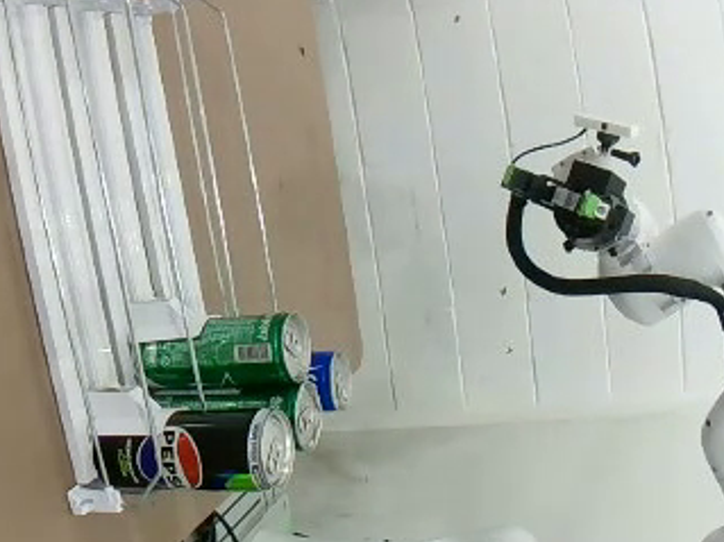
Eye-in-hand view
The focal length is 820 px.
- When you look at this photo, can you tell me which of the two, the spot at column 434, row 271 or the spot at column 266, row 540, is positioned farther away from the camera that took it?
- Farther: the spot at column 434, row 271
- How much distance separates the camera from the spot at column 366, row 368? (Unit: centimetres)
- Estimated at 219 cm.
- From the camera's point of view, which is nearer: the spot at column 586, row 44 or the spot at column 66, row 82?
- The spot at column 66, row 82 sits closer.
